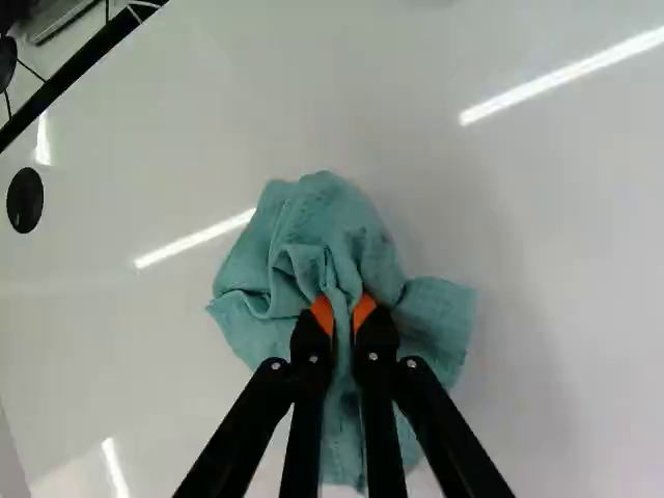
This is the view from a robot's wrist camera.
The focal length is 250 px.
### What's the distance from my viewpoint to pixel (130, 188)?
Roughly 27.4 cm

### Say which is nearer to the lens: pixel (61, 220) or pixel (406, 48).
Pixel (406, 48)

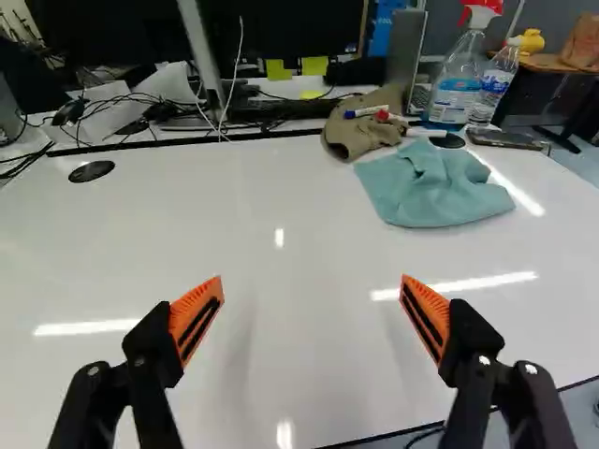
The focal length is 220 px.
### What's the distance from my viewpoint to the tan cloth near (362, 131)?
Roughly 54.2 cm

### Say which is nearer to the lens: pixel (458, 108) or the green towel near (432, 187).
The green towel near (432, 187)

